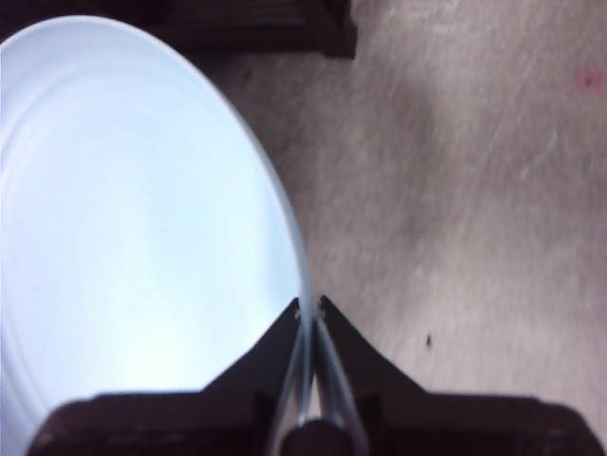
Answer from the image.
depth from camera for the spot at column 20, row 253
(in meters)
=> roughly 0.207 m
So how far away from us is the spot at column 590, row 365 in this picture (meters)?
=> roughly 0.185 m
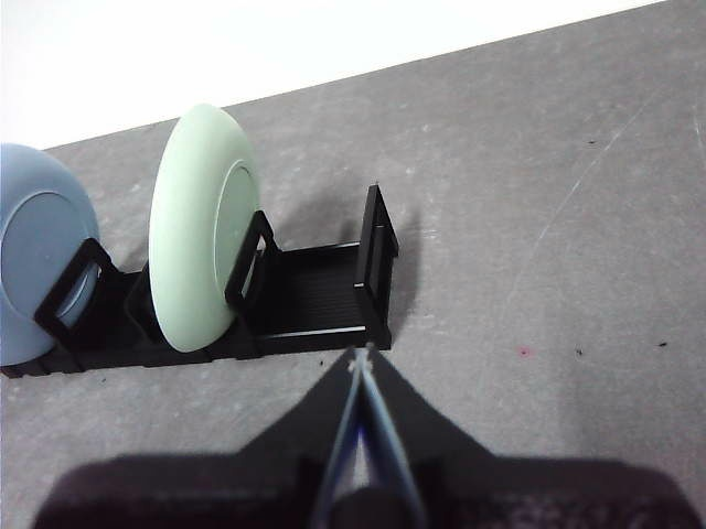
depth from camera for the spot at column 57, row 432
(in meters)
=> roughly 0.436 m
So how far away from us is the spot at column 457, row 235 in this picture (meters)?
=> roughly 0.467 m
